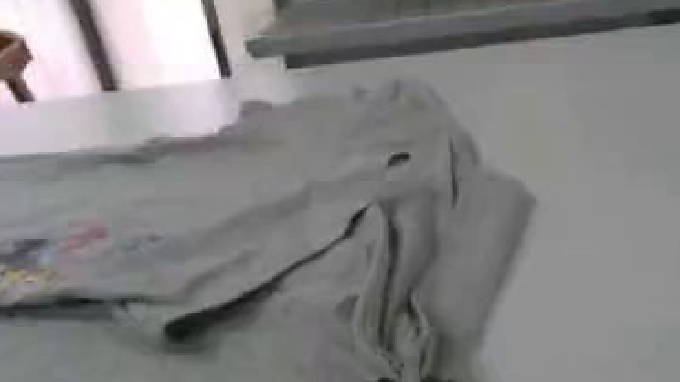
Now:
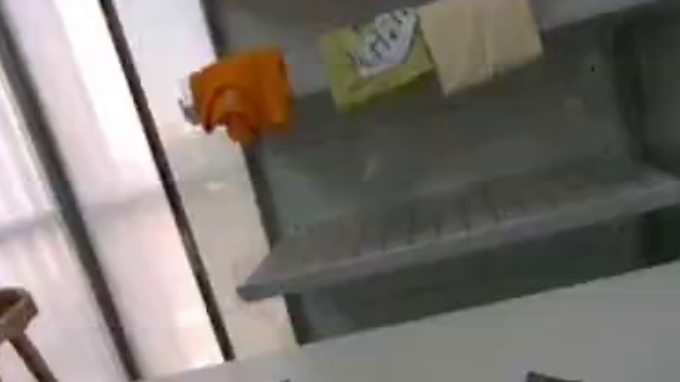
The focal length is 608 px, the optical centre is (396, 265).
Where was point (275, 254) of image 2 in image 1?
[281, 18]
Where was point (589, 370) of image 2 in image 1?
[595, 84]
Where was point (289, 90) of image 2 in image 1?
out of view
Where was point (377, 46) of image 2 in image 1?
out of view
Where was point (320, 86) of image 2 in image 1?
out of view
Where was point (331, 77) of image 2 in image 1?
out of view
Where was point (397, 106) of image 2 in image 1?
out of view
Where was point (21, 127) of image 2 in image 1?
out of view
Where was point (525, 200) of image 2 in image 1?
out of view
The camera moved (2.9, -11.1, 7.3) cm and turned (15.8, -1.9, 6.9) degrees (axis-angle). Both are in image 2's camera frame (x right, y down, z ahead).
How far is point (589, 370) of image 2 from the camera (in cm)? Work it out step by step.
Same point in image 1: (595, 84)
Lens distortion: small
With the camera's turn undone = (595, 84) rotated by (-15.8, 1.9, -6.9) degrees = (595, 233)
Shift in y = 233 - 370 = -137 px
Pixels from centre = 233 - 265 = -32 px
Depth = (focal length * move down - pixels from centre * move ahead) / shift = (608 * (-11.1) - (-32) * 7.3) / (-137) = (-6748.8 - (-233.6)) / (-137) = -6515.2 / (-137) = 47.6 cm
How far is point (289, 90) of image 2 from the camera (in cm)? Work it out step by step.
Same point in image 1: out of view, so can't triangulate
Depth by eye ≈ 113.1 cm
